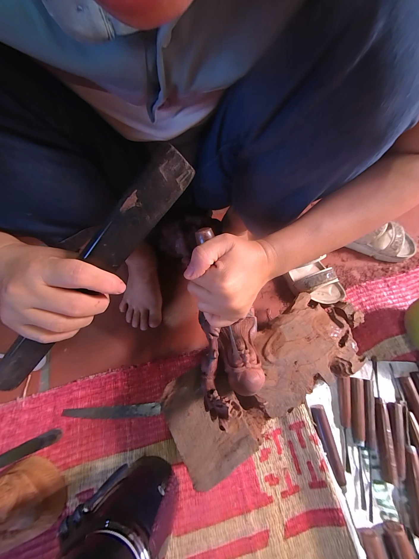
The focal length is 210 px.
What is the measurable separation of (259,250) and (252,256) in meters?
0.014

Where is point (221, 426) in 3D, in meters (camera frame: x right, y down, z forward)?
(0.014, 0.167, 0.235)

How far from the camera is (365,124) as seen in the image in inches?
5.67

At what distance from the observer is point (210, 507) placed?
1.048 feet

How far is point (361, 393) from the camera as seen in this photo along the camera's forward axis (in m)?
0.372

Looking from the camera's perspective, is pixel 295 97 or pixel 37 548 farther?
pixel 37 548

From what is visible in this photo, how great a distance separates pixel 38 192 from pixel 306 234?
263 millimetres

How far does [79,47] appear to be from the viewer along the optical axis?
0.133 metres

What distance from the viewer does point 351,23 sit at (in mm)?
115

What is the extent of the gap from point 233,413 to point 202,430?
0.082 metres

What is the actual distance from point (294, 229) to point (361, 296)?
1.181 feet

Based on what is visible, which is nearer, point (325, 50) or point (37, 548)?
point (325, 50)

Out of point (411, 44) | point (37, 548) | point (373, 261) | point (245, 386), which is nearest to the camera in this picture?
point (411, 44)

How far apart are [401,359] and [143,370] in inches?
20.19

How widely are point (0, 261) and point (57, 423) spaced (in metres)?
0.330

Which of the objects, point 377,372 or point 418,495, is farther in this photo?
point 377,372

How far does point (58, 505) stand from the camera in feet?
1.011

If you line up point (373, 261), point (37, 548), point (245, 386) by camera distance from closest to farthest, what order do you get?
point (245, 386), point (37, 548), point (373, 261)

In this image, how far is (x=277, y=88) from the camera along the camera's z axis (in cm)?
14.9

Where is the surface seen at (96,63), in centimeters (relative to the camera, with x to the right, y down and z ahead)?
(-7.7, -14.7, 14.1)

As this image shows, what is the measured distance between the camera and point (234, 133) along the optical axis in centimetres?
20.9

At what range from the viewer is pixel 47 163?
0.175 meters

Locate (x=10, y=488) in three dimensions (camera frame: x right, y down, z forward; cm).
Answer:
(-26.3, 27.6, 27.3)
